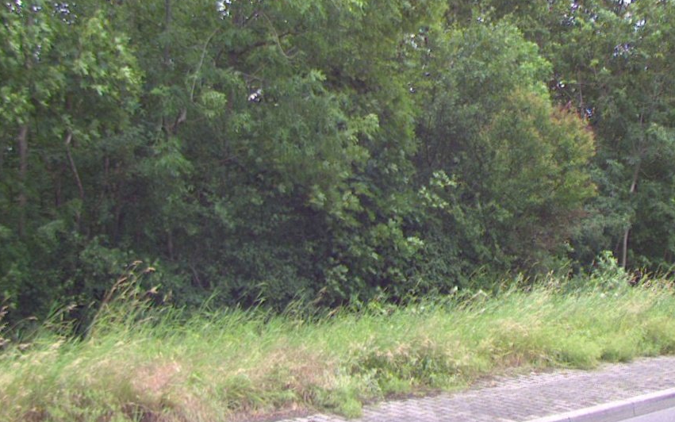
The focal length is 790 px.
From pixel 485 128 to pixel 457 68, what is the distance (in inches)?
54.4

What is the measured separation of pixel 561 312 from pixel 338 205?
4.07 metres

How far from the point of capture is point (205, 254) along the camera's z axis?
44.3ft

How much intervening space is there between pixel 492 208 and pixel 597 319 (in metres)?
6.40

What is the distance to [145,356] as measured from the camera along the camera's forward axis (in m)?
6.81

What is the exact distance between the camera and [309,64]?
10963 mm

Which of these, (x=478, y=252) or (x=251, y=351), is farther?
(x=478, y=252)

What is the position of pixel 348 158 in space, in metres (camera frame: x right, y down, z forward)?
(0.19, -0.87, 13.66)

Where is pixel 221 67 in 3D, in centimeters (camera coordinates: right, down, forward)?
(-166, -199, 1137)

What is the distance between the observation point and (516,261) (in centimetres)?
1595

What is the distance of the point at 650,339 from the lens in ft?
32.9

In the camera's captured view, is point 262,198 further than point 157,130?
No

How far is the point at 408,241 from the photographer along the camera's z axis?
13.6m

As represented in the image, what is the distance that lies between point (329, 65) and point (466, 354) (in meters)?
6.51

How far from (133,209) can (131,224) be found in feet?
6.73

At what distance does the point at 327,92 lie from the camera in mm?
13094

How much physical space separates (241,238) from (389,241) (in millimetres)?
2681

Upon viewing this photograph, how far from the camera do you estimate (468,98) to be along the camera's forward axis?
54.2 feet

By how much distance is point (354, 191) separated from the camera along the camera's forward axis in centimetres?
1311

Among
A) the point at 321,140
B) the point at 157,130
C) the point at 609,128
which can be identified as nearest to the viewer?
the point at 321,140

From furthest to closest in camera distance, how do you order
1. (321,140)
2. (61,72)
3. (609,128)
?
(609,128)
(321,140)
(61,72)

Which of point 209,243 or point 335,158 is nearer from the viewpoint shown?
point 209,243

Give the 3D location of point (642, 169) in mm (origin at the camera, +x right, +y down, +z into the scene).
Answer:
(8157, -1074, 21233)
